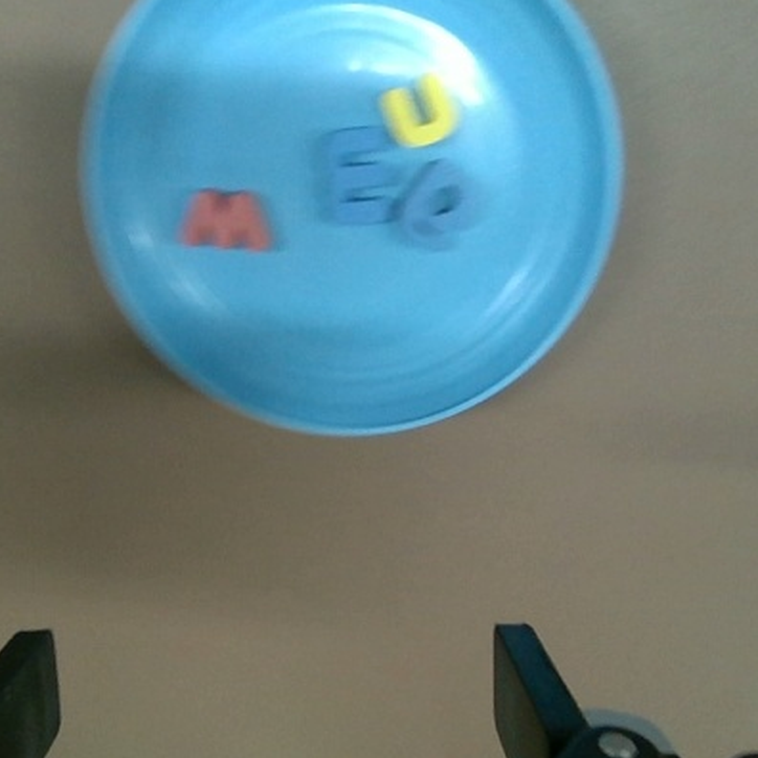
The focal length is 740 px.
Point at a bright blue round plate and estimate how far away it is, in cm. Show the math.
Pixel: (353, 152)
Opposite edges: (83, 169), (621, 169)
Size in pixels = 621 - 83 = 538 px
Physical size ~ 19.7 cm
Distance from the camera = focal length * physical size / size in pixels = 740 * 19.7 / 538 = 27.1 cm
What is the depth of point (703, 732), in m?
0.399
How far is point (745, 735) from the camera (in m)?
0.397
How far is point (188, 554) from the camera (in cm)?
38.0
